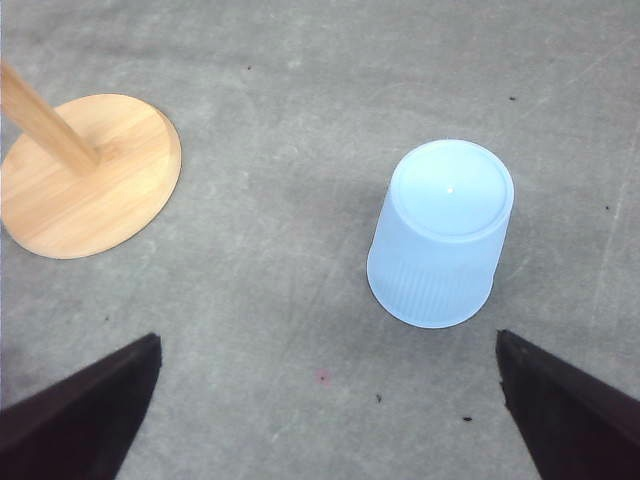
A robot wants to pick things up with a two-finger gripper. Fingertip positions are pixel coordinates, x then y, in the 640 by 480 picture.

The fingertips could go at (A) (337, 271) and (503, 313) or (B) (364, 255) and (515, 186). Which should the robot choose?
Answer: B

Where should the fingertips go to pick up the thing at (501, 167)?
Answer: [[365, 212], [519, 254]]

